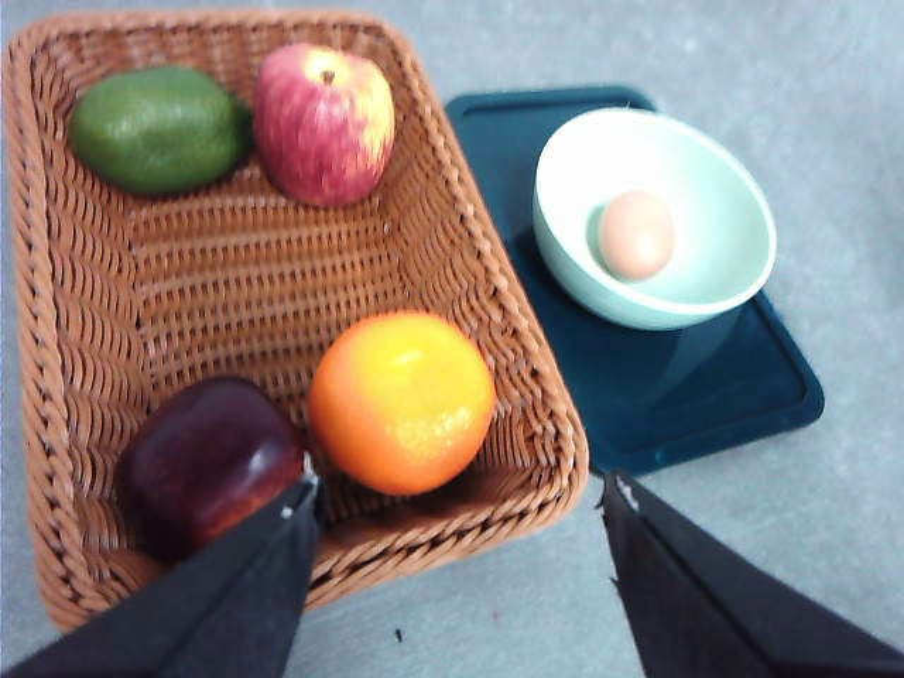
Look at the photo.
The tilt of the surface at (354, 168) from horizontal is 76°.
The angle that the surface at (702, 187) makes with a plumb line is 28°.
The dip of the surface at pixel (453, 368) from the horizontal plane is 8°.
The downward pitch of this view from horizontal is 59°.
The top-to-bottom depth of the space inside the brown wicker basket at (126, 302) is 5.7 cm.
